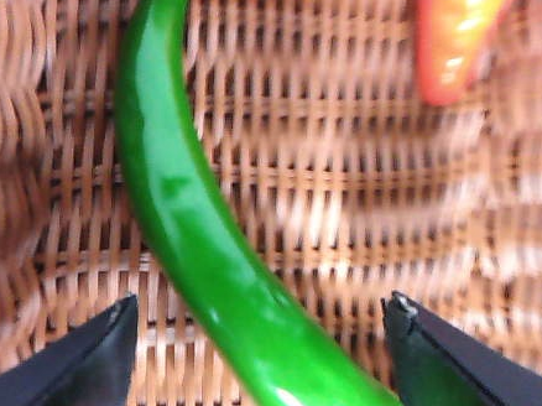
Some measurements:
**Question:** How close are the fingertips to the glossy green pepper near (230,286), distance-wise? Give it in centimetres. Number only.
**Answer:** 1

